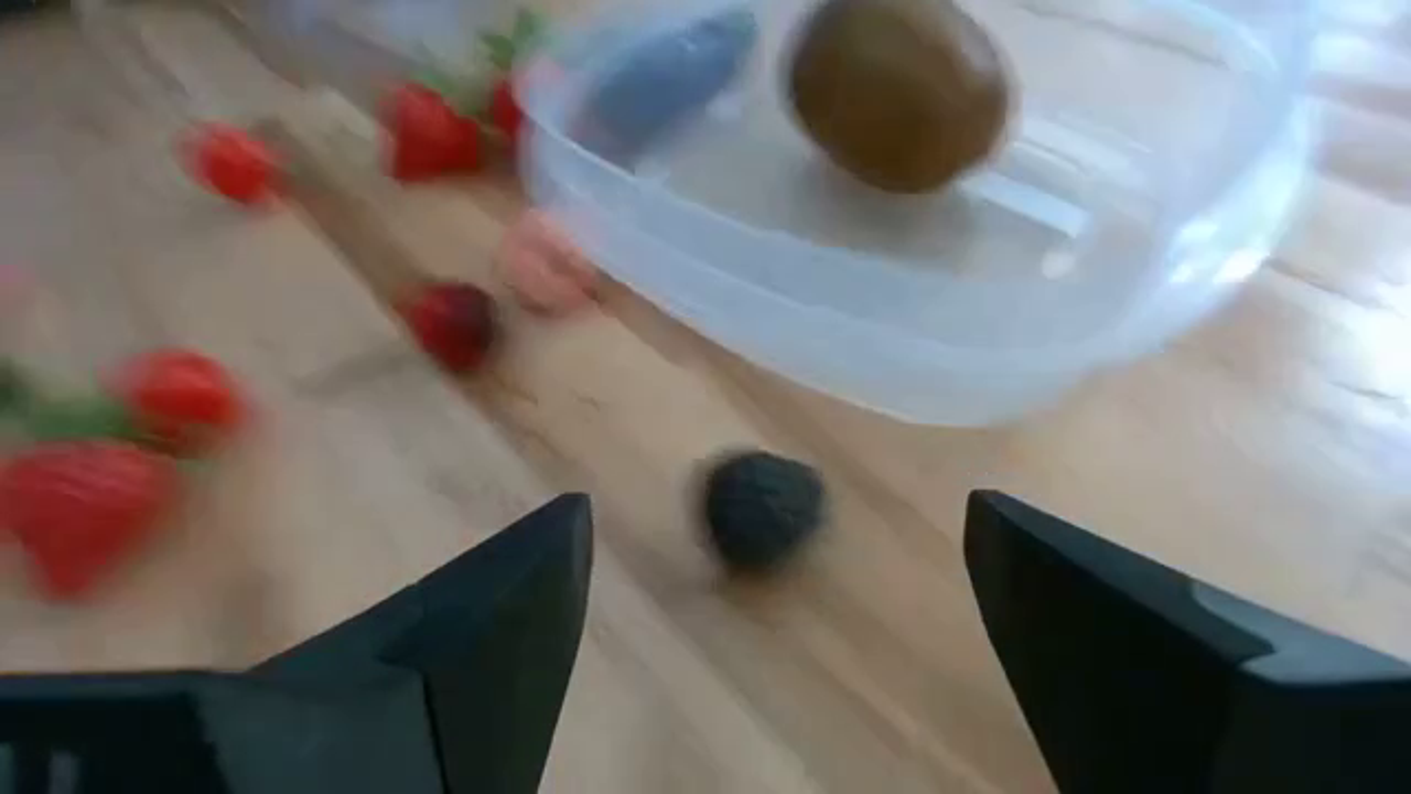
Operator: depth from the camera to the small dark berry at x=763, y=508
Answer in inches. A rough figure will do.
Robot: 5
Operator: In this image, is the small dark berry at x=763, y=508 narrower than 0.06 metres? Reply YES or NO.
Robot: YES
